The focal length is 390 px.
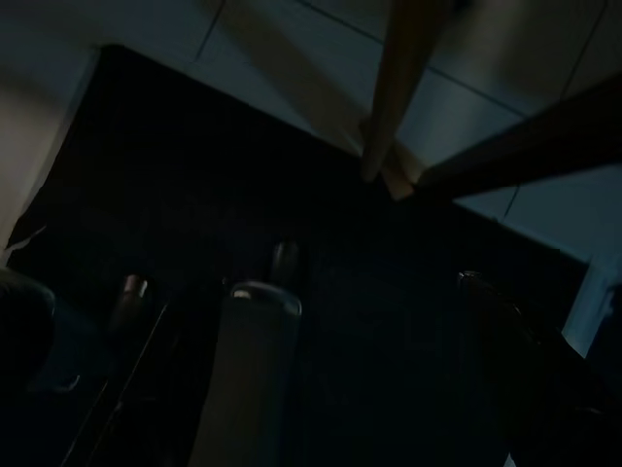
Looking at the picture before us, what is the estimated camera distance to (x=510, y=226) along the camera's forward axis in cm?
64.4

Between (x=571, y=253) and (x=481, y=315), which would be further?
(x=571, y=253)

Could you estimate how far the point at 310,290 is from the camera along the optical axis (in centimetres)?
61.3

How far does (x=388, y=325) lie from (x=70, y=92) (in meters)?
0.628

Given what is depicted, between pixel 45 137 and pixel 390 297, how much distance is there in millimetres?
600

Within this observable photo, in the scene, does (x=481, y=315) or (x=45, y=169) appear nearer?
(x=481, y=315)

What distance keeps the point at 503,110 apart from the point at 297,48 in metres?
0.366

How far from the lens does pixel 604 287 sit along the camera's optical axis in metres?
0.638

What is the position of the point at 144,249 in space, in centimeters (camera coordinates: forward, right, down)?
(61.1, -26.2, 3.4)

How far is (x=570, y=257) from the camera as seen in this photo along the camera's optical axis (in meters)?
0.643

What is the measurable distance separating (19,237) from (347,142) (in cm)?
53.4

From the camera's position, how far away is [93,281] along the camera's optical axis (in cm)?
60.0

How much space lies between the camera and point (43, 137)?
24.20 inches

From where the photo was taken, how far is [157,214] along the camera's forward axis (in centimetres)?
61.8

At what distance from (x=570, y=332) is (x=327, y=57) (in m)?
0.600

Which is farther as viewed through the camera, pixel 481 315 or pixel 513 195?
pixel 513 195

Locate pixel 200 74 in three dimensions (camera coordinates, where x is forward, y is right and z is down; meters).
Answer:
(0.645, -0.184, -0.253)

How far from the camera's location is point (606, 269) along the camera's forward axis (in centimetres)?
64.2

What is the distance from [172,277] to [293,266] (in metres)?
0.190

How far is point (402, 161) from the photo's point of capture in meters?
0.642

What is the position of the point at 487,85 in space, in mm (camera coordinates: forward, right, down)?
(673, 301, -246)
